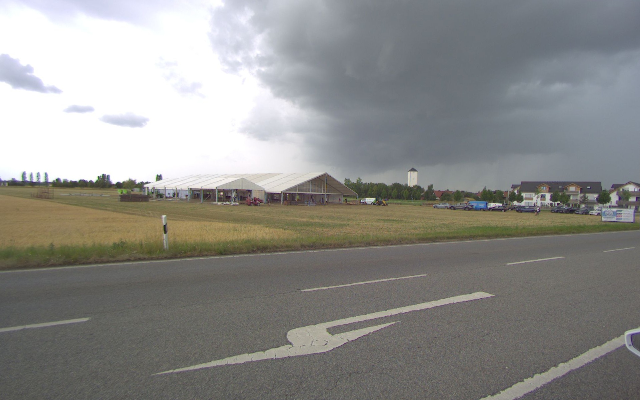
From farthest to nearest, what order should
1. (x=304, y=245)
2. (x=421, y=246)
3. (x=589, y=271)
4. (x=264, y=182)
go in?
(x=264, y=182), (x=421, y=246), (x=304, y=245), (x=589, y=271)

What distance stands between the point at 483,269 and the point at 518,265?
48.7 inches

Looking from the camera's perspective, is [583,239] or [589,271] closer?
[589,271]

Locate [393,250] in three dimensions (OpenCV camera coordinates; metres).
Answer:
(2.12, 1.39, 9.85)

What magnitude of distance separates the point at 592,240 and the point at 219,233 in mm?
15894

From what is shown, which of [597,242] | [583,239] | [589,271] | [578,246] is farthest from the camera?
[583,239]

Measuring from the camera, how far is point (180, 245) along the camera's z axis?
8845 millimetres

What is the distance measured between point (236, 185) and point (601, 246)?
61102 mm

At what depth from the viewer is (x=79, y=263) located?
7.05 m

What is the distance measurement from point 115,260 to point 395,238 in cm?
917

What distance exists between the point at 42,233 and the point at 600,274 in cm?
1696

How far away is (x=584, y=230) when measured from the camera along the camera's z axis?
19385 mm

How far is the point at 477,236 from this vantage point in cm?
1460

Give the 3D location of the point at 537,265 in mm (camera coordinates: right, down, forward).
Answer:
(5357, 1504, 8189)

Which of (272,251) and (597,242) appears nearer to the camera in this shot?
(272,251)

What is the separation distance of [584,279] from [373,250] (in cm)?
500

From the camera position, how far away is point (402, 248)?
10457mm

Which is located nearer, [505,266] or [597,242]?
[505,266]

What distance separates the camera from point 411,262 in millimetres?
8125

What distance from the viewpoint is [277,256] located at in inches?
338

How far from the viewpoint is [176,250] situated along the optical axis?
8.57 meters

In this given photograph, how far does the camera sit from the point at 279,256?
8.49 metres

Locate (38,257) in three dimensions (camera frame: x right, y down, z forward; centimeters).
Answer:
(-618, 115, 714)
